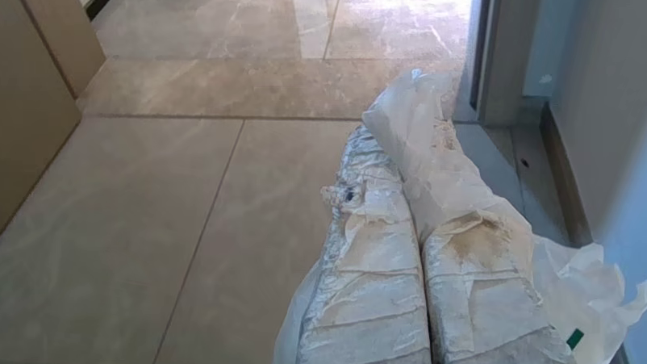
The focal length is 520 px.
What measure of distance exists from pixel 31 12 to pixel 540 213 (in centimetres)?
119.7

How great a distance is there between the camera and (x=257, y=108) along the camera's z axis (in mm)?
1315

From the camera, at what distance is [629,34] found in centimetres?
74.6

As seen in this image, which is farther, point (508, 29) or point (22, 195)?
point (22, 195)

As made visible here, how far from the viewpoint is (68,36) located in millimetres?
1359

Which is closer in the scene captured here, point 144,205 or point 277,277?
point 277,277

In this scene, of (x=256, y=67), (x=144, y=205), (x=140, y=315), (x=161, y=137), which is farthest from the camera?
(x=256, y=67)

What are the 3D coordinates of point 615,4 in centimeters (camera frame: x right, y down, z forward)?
(46.7, -28.4, 78.9)

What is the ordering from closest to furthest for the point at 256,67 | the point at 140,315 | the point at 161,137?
the point at 140,315 < the point at 161,137 < the point at 256,67

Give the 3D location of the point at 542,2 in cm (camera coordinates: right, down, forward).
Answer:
(42.6, -35.0, 97.3)

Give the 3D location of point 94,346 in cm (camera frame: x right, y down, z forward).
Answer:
(-38.8, 27.9, 92.0)

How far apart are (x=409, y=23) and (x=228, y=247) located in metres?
0.906

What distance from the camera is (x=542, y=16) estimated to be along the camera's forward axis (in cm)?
99.3

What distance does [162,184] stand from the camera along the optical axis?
1.168m

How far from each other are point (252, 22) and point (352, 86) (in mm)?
472

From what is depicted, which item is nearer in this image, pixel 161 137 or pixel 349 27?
pixel 161 137

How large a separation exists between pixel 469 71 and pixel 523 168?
301 millimetres

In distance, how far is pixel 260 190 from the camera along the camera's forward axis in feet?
3.699

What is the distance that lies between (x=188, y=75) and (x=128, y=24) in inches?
15.65

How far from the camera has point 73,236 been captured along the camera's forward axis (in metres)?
1.091

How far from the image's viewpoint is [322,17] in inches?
63.21

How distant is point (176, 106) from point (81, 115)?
23.8 centimetres

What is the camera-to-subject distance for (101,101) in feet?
4.589
